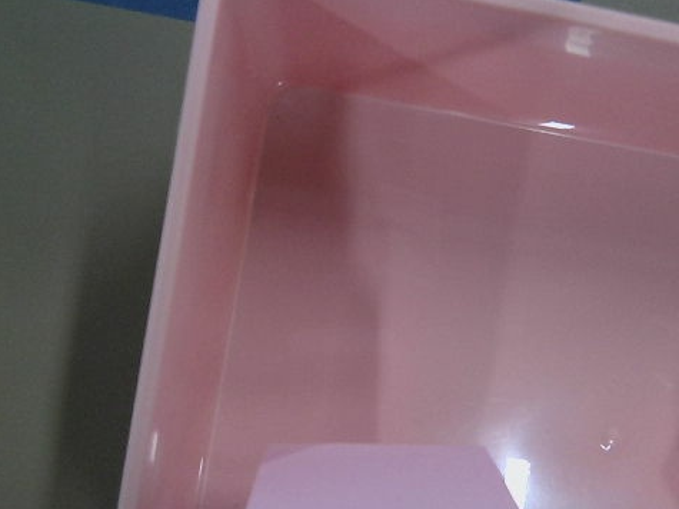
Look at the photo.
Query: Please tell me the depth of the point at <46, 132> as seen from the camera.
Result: approx. 24.4 cm
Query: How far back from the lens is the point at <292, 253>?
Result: approx. 24.8 cm
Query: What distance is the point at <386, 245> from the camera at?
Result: approx. 25.0 cm
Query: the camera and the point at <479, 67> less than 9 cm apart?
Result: no
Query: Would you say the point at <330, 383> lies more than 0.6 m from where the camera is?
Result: no
